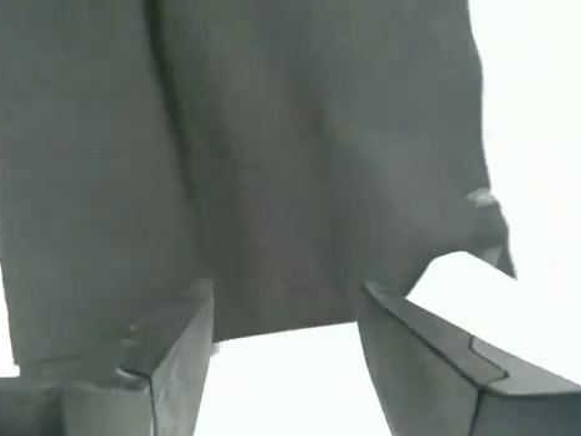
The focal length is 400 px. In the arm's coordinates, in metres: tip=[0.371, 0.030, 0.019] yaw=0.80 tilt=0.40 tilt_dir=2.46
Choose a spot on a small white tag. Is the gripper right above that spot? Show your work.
Small white tag: at (479, 196)
Spot straight below the gripper: (284, 281)
Error right in the picture: about 0.071 m
Error up in the picture: about 0.030 m
Picture right, in the arm's axes = (cos(yaw), sin(yaw)) = (cos(0.80), sin(0.80)) = (0.697, 0.717)
Picture up, in the arm's axes = (-sin(yaw), cos(yaw)) = (-0.717, 0.697)
Move = error right * picture right + error up * picture up = 0.071 * (0.697, 0.717) + 0.030 * (-0.717, 0.697) = (0.028, 0.072) m
New position = tip + move = (0.371, 0.030) + (0.028, 0.072) = (0.399, 0.102) m
Distance to move = sqrt(0.028^2 + 0.072^2) = 0.077 m
Lined up (within 0.02 m)? 0.077 >= 0.02, so no
